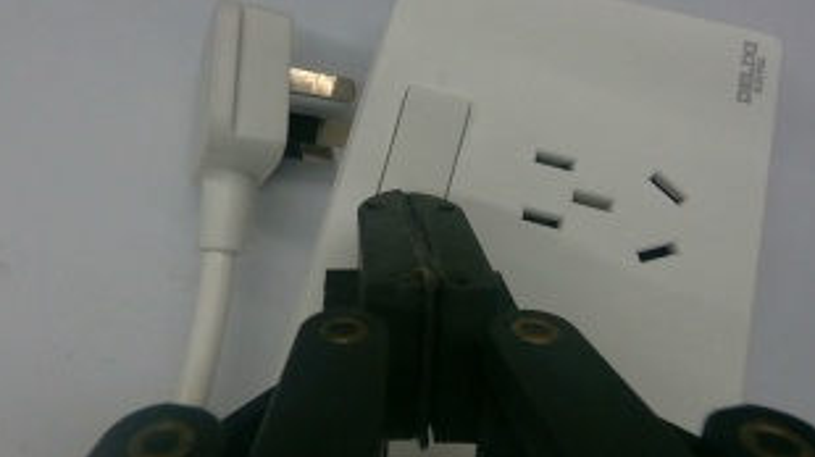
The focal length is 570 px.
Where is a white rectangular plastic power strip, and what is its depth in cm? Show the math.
Location: (569, 108)
Opposite edges: (355, 120), (757, 241)
Size in pixels = sqrt((757 - 355)^2 + (241 - 120)^2) = 420 px
Actual size ≈ 8.3 cm
Depth = focal length * actual size / size in pixels = 570 * 8.3 / 420 = 11.3 cm
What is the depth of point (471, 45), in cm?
12.3
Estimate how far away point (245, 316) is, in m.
0.13
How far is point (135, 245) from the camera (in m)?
0.14
